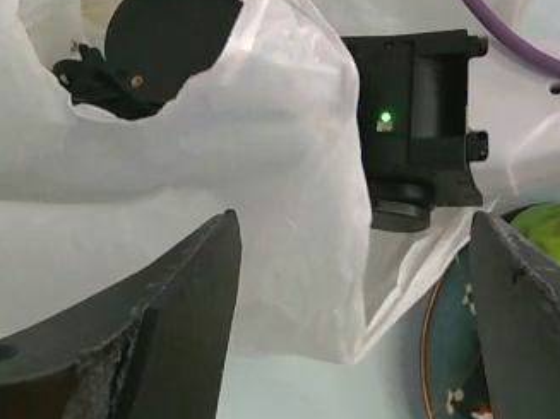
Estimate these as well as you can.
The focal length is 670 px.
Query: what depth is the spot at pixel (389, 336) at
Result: About 45.1 centimetres
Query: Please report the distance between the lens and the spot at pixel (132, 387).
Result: About 8.8 centimetres
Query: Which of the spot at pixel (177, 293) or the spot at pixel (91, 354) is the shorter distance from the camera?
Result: The spot at pixel (91, 354)
